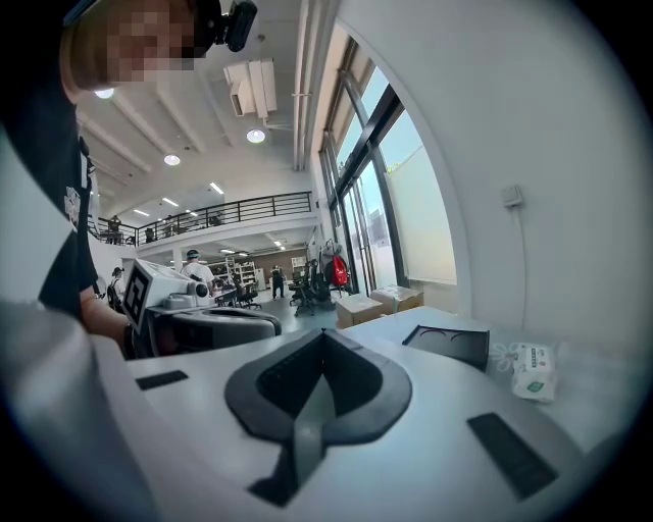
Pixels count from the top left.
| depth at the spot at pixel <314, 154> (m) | 4.4 |
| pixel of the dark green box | Not in frame. |
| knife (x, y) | Knife not visible. |
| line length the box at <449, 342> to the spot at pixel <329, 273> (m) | 3.0 |
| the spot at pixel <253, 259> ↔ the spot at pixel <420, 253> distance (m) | 5.3 |
